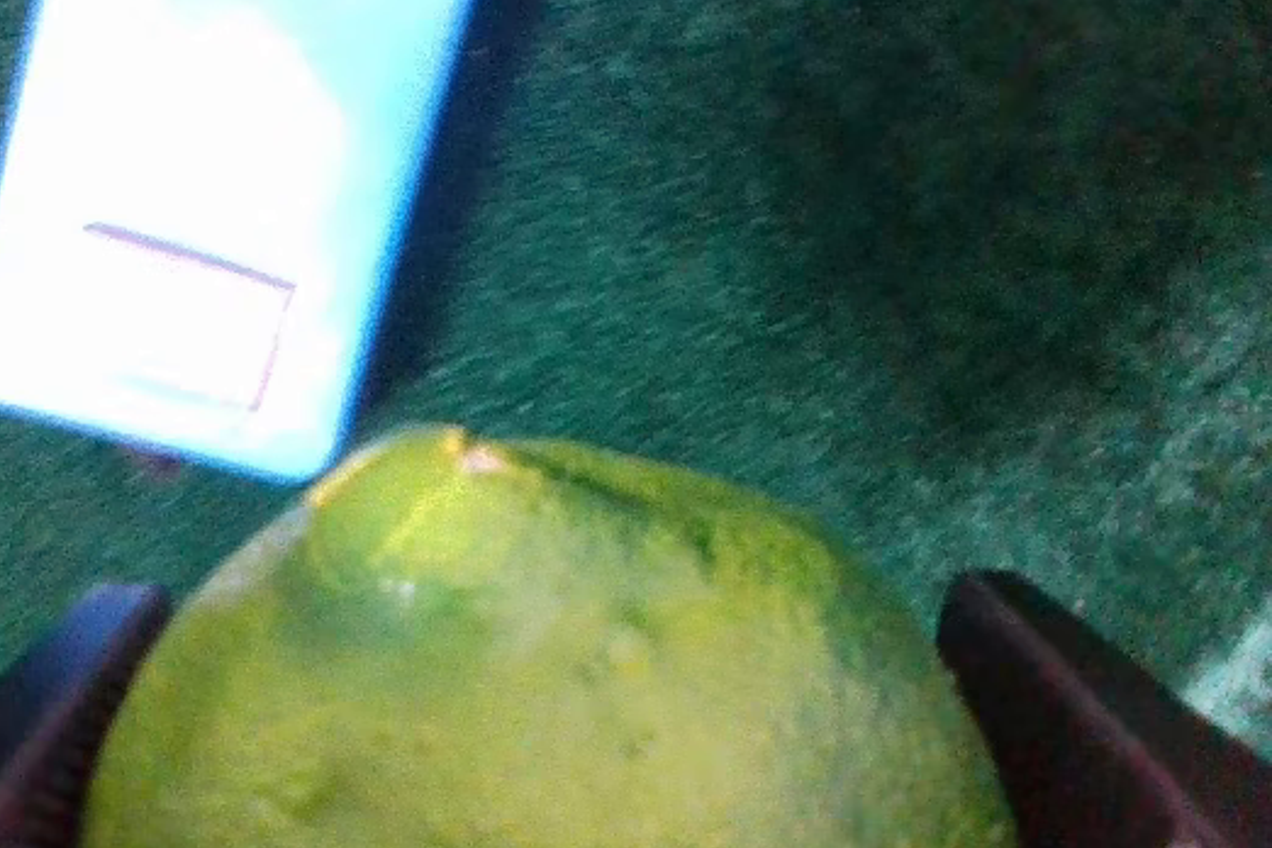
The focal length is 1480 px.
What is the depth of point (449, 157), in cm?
22.6
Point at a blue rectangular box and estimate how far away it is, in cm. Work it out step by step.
Location: (237, 93)
Endpoints: (31, 13), (439, 111)
Size in the image = √((439 − 31)² + (111 − 13)²) = 420 px
Physical size ≈ 5.5 cm
Depth = focal length × physical size / size in the image = 1480 × 5.5 / 420 = 19.4 cm
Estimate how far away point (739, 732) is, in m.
0.08
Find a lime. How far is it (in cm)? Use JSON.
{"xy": [544, 651], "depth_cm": 8.3}
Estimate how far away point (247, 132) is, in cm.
19.9
